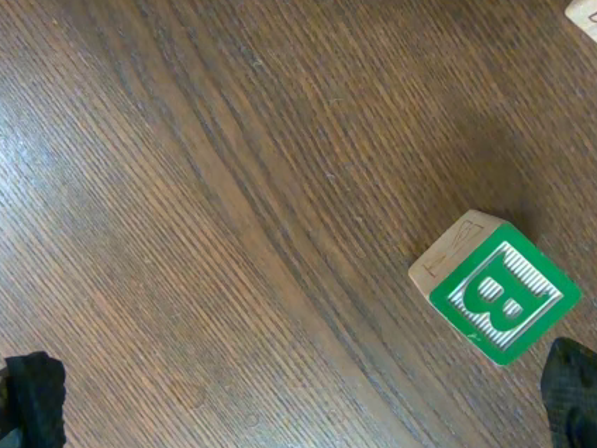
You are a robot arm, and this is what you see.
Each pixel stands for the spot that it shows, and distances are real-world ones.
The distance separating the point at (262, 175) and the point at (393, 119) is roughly 4.7 cm.
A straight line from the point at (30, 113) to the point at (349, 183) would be 11.3 cm long.
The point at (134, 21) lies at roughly 14.9 cm from the camera.
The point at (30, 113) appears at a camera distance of 15.5 cm.
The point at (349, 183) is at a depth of 15.2 cm.
